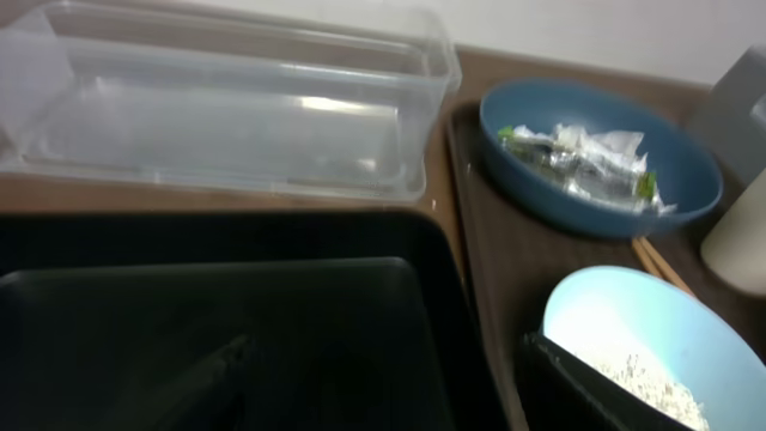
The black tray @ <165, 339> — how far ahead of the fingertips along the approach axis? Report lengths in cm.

8.6cm

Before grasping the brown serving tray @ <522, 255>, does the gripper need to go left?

No

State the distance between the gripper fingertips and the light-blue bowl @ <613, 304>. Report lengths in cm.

21.3cm

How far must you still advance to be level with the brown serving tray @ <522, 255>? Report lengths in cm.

17.7cm

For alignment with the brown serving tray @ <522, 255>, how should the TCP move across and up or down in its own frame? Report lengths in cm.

Right 10.2cm and down 8.2cm

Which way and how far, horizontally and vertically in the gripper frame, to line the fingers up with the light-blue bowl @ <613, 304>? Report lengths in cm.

Right 14.6cm and down 8.8cm

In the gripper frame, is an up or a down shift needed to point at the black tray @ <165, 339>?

Down

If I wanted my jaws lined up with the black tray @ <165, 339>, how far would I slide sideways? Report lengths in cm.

Left 11.8cm

